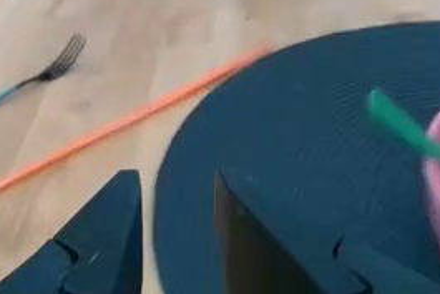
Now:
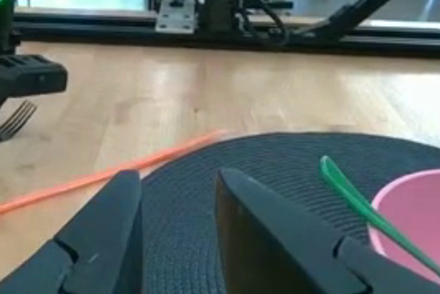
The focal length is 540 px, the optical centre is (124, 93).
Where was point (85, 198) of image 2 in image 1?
[143, 131]
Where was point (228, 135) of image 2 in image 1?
[284, 42]
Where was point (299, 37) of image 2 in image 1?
out of view
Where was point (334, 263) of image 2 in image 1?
on the gripper
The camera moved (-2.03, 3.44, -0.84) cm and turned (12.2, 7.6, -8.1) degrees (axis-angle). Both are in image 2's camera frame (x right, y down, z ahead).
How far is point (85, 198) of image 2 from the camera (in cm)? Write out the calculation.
In image 1: (143, 131)
Lens distortion: small
Without the rotation = (143, 131) rotated by (-12.2, -7.6, 8.1) degrees = (56, 248)
Parallax in y = 248 - 198 = 50 px
Pixels from centre = 248 - 93 = 155 px
Depth = (focal length * move down - pixels from centre * move ahead) / parallax = (540 * 3.44 - 155 * (-0.84)) / 50 = (1857.6 - (-130.2)) / 50 = 1987.8 / 50 = 39.8 cm
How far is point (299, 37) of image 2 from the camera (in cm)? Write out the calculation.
In image 1: out of view, so can't triangulate
Estimated depth ≈ 69.9 cm
